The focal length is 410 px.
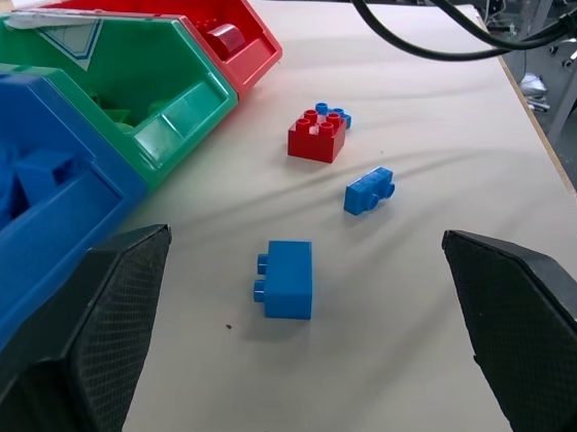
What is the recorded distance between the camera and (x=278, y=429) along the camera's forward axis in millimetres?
127

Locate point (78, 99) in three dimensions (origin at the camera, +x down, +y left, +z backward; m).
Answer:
(-0.051, 0.092, -0.174)

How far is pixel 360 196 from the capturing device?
215 mm

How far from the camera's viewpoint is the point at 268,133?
30.0 centimetres

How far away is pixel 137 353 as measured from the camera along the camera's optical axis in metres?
0.08

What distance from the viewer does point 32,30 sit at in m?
0.28

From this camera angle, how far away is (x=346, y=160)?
0.27 m

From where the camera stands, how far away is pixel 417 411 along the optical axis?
5.17 inches

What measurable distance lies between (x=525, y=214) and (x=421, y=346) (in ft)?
0.38

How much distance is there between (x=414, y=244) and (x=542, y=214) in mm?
80

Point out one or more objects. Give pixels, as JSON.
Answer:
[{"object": "joined green bin", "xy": [144, 81]}]

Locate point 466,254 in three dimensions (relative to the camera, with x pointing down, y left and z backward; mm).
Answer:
(9, -41, -93)

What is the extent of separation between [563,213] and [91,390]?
0.24m

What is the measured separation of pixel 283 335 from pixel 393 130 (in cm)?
20.1

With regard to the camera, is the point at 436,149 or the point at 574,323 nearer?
the point at 574,323

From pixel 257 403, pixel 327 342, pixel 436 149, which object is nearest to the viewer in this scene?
pixel 257 403

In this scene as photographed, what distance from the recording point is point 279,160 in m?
0.27
